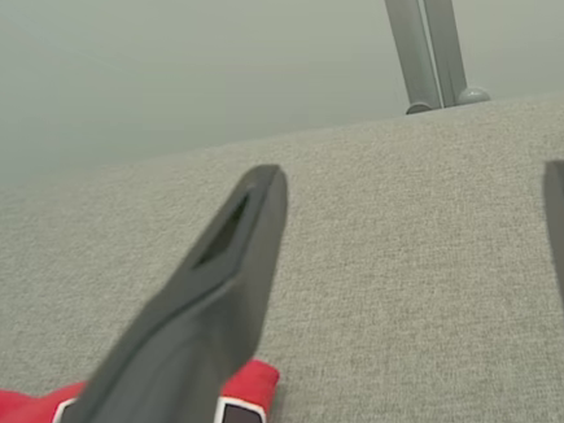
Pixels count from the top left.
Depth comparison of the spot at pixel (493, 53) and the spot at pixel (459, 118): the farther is the spot at pixel (493, 53).
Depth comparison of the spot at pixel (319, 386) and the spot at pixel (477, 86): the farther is the spot at pixel (477, 86).
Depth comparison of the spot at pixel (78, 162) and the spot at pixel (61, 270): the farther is the spot at pixel (78, 162).
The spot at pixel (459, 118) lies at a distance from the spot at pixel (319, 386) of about 23.1 cm.
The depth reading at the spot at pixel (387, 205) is 35.0 cm.
